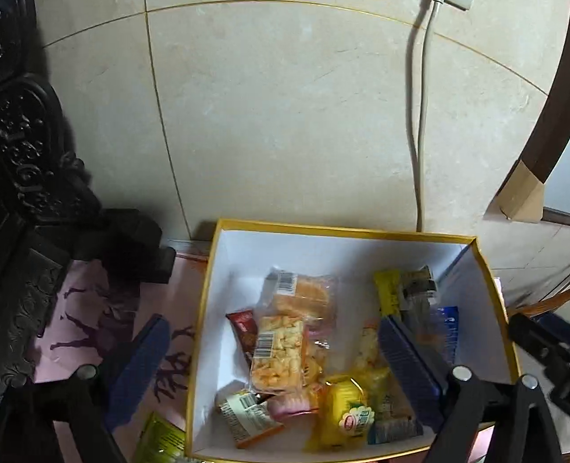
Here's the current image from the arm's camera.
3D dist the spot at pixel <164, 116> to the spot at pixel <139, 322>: 10.0 inches
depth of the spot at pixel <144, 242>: 11.0 inches
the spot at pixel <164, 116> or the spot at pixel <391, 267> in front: the spot at pixel <164, 116>
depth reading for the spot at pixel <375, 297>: 13.7 inches
